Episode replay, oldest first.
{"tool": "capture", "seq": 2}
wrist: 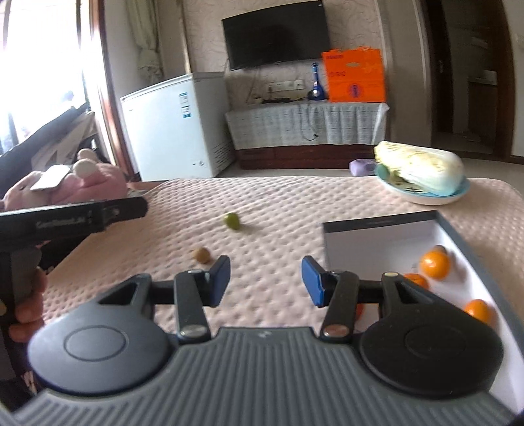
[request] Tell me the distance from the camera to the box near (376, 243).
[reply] ~0.29m
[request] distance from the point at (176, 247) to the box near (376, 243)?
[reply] ~0.30m
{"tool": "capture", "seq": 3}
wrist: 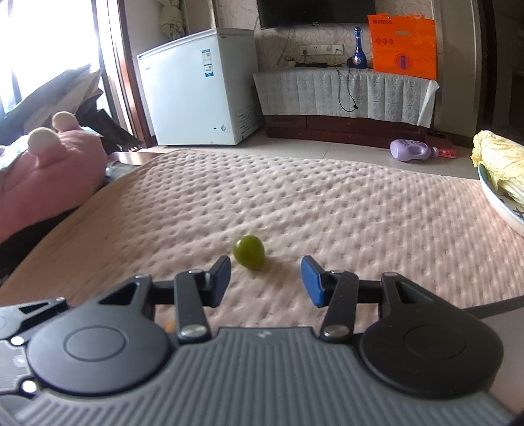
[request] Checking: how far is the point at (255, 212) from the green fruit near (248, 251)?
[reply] ~0.08m
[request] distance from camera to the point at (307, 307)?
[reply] ~0.17m
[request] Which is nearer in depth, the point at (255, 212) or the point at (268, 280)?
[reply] the point at (268, 280)
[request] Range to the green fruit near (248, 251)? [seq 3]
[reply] ~0.20m
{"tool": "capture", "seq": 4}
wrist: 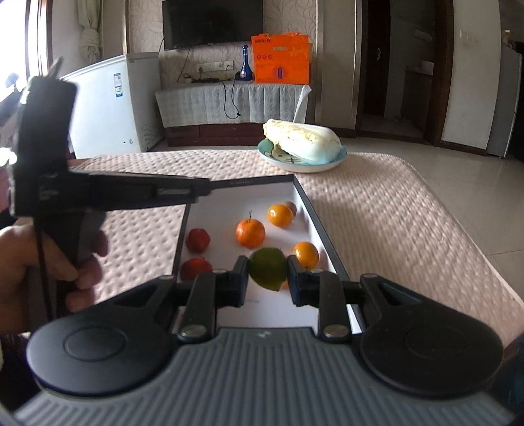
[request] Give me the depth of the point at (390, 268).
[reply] ~0.28m
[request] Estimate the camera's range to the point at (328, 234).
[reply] ~0.34m
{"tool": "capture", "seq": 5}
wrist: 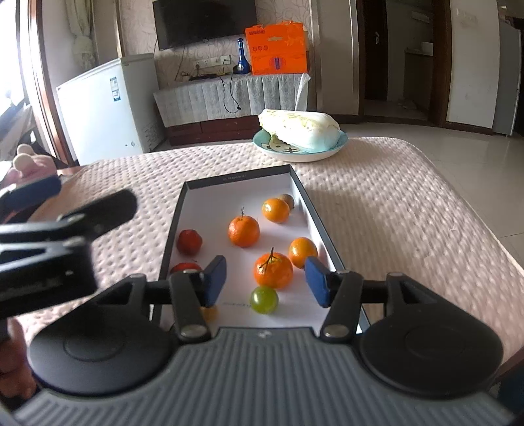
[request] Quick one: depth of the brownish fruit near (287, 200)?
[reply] ~0.33m
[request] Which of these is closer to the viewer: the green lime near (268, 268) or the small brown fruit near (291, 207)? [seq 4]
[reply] the green lime
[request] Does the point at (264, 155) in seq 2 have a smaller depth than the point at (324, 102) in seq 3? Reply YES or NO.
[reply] NO
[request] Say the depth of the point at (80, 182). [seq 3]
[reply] ~0.29m
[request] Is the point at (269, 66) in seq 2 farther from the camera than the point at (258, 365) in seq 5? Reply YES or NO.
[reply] YES
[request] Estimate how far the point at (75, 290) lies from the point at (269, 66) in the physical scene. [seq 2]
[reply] ~2.16m
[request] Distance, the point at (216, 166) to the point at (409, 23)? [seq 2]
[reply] ~2.08m
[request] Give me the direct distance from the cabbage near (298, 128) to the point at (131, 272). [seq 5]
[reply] ~0.39m
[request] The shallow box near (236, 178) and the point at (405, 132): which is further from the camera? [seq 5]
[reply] the point at (405, 132)
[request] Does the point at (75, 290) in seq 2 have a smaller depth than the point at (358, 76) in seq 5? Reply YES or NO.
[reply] YES
